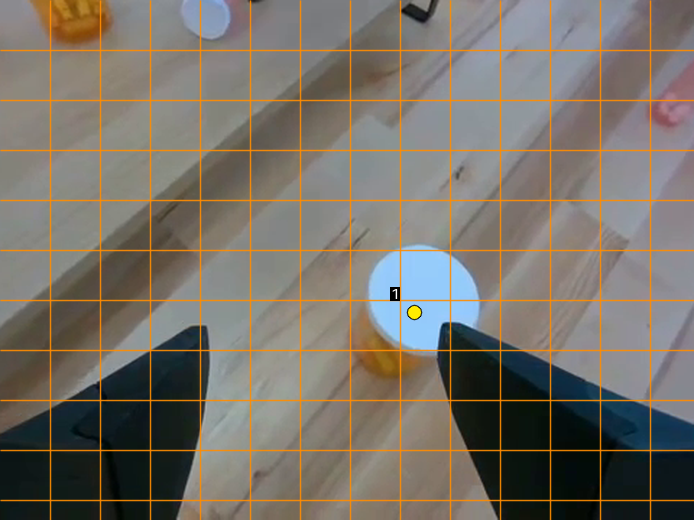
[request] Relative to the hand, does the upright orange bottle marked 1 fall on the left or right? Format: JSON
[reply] {"result": "right"}
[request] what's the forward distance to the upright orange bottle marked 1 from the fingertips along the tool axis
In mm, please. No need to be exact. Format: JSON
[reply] {"result_mm": 70}
